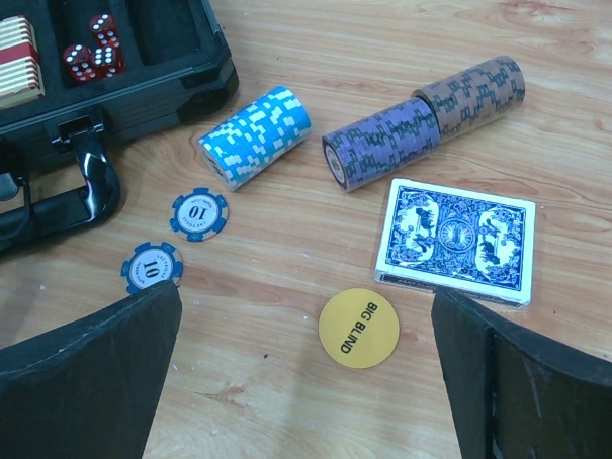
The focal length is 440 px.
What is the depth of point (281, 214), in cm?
29.4
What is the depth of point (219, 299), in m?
0.272
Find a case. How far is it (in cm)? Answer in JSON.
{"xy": [175, 86], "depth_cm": 28.3}
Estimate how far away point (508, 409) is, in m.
0.087
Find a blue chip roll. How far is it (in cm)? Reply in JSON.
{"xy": [267, 128], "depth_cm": 27.8}
